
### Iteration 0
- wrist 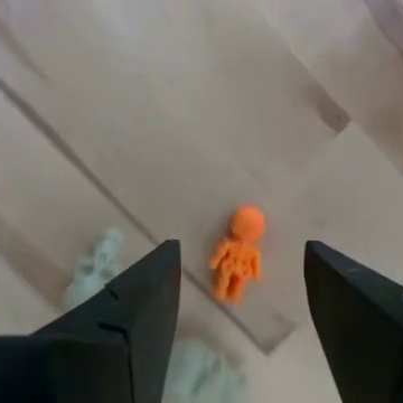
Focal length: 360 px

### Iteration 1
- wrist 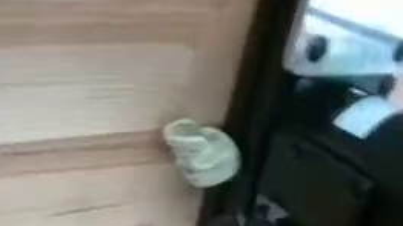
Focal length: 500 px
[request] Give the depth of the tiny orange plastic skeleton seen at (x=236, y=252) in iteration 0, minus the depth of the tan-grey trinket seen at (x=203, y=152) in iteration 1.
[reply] -54 millimetres
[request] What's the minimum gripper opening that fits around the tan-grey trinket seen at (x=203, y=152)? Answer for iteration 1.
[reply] about 23 millimetres
